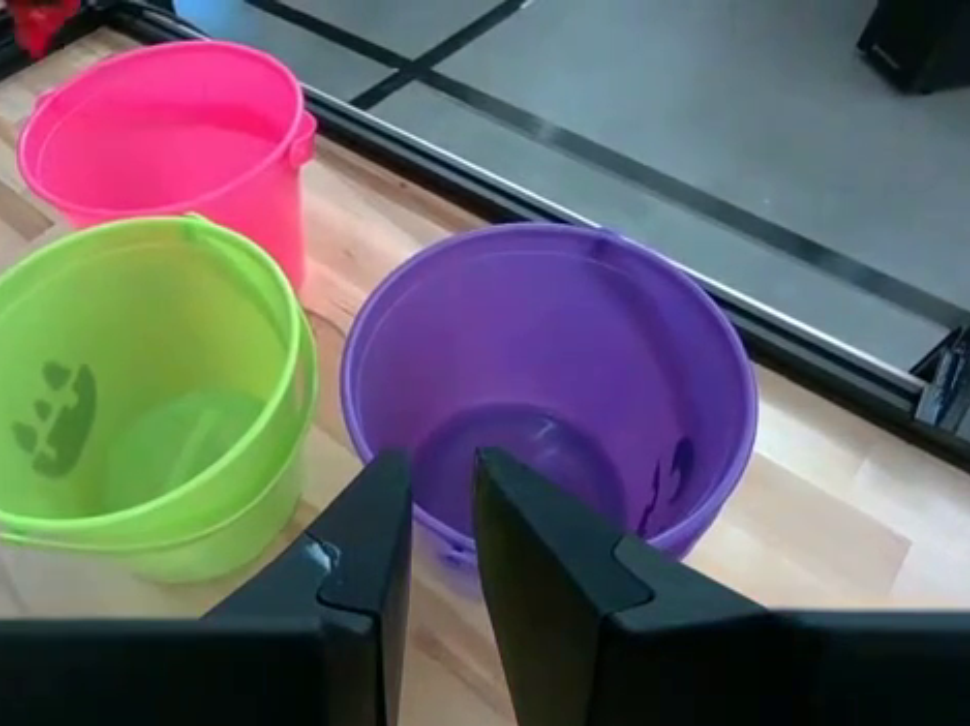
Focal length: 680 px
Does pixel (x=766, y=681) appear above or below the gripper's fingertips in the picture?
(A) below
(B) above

A

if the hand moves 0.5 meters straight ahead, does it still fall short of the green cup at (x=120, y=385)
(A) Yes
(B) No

B

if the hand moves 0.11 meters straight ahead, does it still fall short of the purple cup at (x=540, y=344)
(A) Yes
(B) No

A

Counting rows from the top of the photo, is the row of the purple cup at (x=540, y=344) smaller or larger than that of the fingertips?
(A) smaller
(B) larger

A

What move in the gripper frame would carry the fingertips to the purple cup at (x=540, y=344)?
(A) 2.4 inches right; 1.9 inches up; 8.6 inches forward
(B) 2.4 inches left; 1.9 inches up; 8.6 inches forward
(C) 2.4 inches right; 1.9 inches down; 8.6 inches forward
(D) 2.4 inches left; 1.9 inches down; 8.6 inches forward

C

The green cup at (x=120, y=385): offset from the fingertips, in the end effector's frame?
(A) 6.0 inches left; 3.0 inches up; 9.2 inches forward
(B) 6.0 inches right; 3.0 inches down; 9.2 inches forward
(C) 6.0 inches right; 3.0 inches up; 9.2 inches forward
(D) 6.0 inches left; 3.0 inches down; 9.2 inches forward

D

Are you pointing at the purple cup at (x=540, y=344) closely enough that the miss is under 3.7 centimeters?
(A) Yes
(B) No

B

